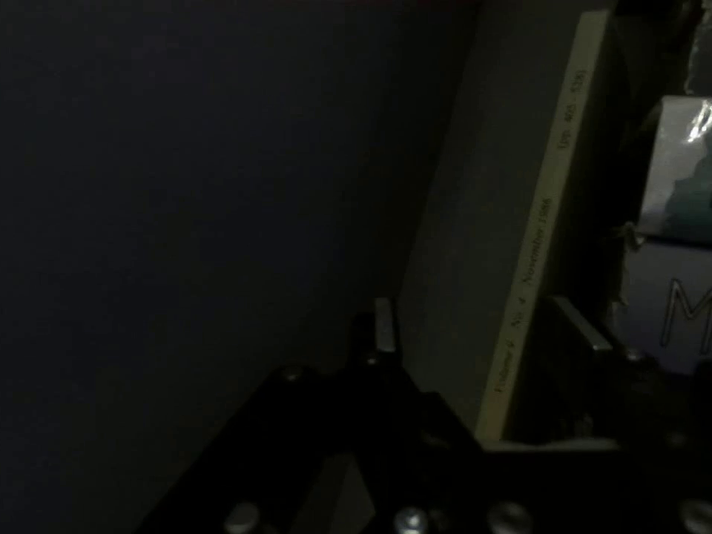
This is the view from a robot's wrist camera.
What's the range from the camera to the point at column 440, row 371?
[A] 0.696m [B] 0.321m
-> [B] 0.321m
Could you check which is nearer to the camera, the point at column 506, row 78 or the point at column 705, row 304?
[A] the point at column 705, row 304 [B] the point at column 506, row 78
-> [A] the point at column 705, row 304
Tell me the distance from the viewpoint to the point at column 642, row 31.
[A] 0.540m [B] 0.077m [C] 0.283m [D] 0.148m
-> [C] 0.283m
